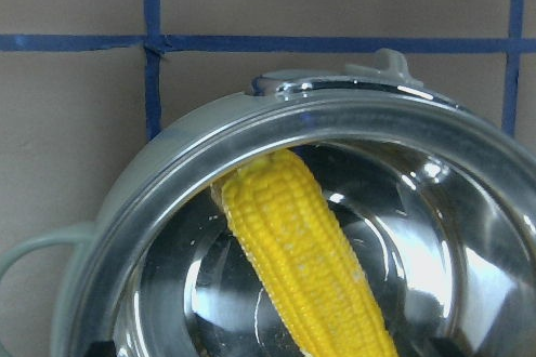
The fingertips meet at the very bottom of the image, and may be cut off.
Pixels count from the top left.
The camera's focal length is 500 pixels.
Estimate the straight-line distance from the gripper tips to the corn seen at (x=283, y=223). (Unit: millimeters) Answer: It measures 85 mm.
